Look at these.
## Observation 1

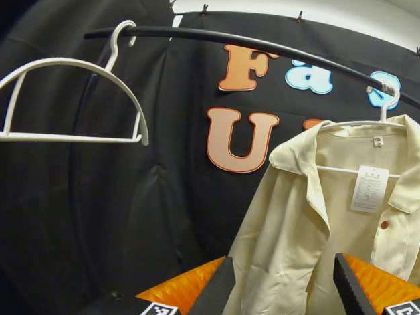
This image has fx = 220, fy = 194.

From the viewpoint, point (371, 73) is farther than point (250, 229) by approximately thirteen inches.
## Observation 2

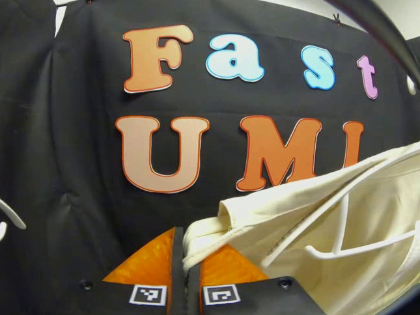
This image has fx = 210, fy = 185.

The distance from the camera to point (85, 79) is twenty-six inches.
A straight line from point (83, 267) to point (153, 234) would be fifteen inches long.
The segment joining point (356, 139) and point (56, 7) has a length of sixty-three inches.
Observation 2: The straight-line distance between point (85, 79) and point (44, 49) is nine inches.
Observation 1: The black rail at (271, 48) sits ten inches from the camera.
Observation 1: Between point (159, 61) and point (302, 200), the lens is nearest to point (302, 200).
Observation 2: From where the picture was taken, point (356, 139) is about thirty inches away.
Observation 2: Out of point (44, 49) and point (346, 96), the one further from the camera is point (346, 96).
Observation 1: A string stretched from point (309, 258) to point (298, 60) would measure fifteen inches.
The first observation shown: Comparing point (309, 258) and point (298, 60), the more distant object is point (309, 258).
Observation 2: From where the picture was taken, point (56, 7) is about twenty-one inches away.
